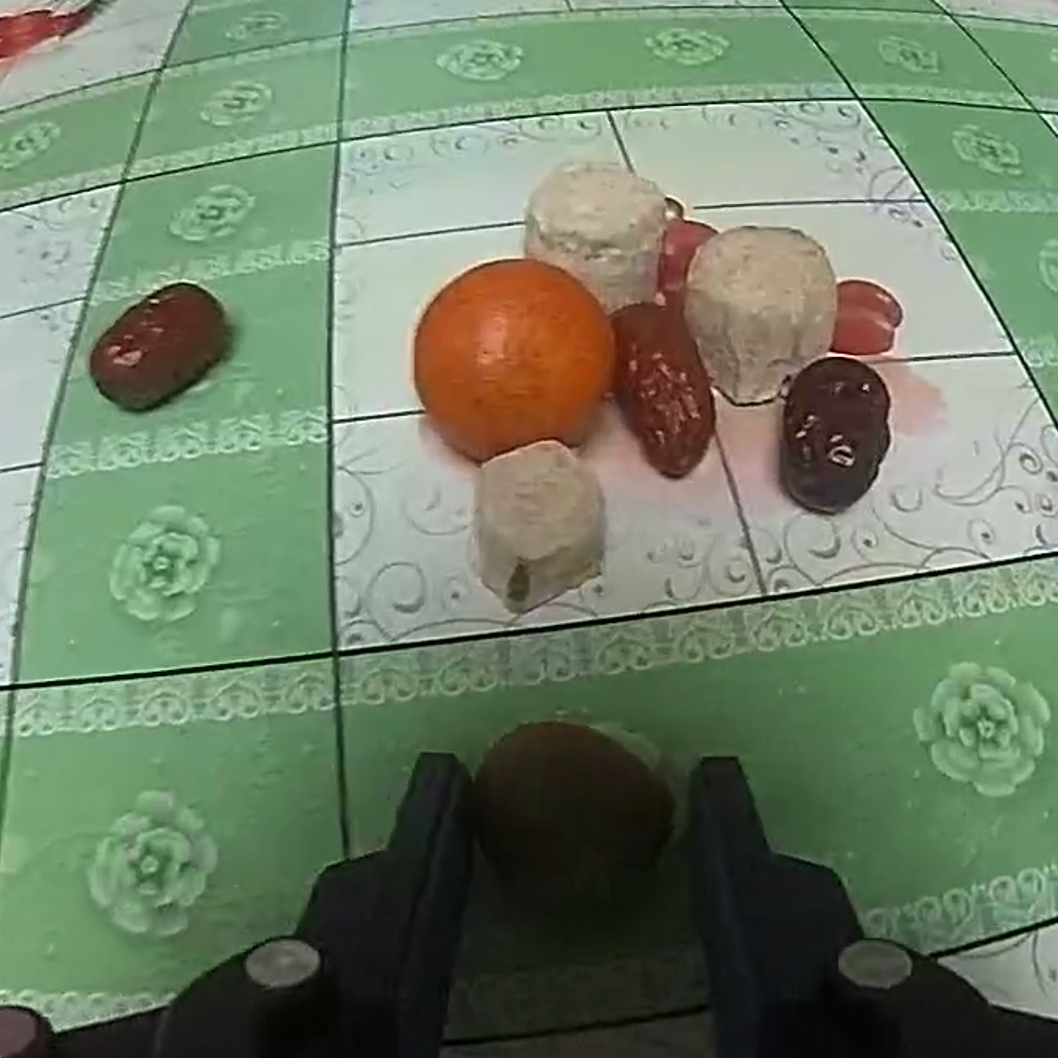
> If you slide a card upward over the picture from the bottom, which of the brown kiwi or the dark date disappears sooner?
the brown kiwi
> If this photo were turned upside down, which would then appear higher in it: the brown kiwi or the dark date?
the brown kiwi
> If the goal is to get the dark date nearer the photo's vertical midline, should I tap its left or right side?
right
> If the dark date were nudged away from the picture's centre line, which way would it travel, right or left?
right
